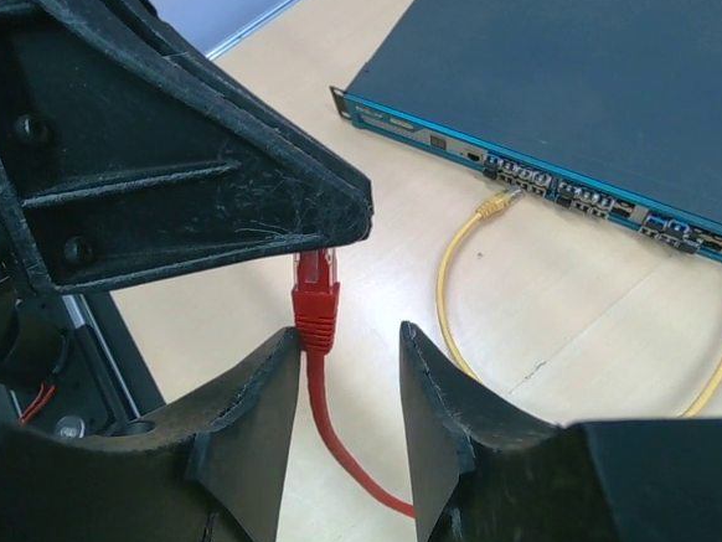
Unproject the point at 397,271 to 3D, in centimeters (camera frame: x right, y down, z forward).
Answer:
(3.2, 0.0, 42.2)

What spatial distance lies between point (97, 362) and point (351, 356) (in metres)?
0.235

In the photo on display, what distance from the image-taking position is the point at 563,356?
1.195ft

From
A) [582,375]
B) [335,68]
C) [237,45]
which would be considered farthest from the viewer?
[237,45]

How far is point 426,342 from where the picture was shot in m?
0.125

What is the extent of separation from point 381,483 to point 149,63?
0.326 m

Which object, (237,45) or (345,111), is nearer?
(345,111)

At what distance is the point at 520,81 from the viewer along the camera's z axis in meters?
0.424

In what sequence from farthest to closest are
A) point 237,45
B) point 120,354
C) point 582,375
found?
point 237,45, point 120,354, point 582,375

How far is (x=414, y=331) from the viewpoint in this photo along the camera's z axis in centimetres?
13.8

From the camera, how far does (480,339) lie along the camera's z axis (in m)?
0.383

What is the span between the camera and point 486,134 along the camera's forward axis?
40.9 cm

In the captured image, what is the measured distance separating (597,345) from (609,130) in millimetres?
171

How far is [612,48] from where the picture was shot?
417 mm

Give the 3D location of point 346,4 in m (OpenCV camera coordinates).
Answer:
(-0.017, -0.314, 0.574)

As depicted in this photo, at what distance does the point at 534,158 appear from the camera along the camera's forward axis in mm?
391

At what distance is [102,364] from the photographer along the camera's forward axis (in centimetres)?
44.1

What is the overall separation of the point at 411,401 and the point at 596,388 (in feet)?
0.952

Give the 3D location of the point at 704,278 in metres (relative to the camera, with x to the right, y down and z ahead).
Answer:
(0.260, 0.006, 0.365)

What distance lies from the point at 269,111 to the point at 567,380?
311mm

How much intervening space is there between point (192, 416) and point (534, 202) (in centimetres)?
39.1

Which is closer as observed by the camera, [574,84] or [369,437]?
[369,437]
